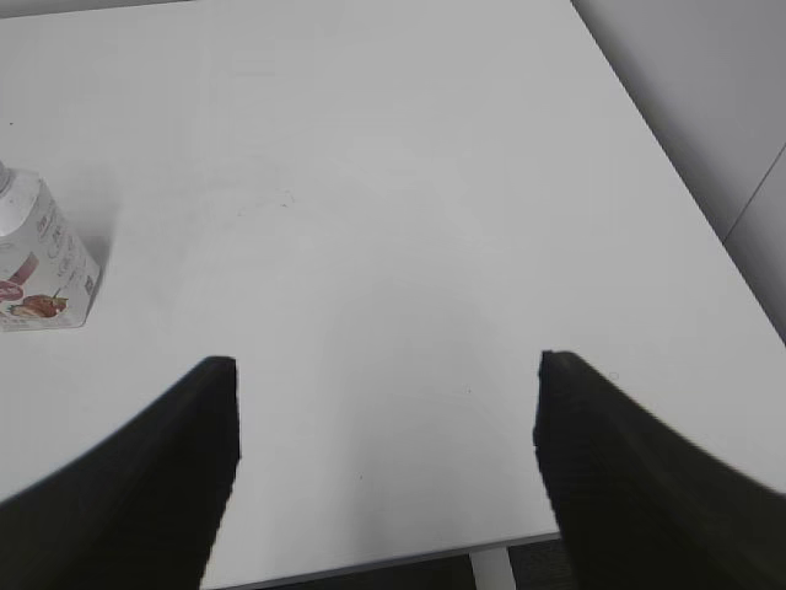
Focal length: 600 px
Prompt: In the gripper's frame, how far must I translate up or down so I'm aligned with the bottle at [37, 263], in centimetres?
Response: Down 8.4 cm.

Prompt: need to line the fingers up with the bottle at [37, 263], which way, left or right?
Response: Left.

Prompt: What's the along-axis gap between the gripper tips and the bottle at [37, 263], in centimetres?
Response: About 26.6 cm.

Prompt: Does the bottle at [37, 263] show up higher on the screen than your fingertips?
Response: Yes.

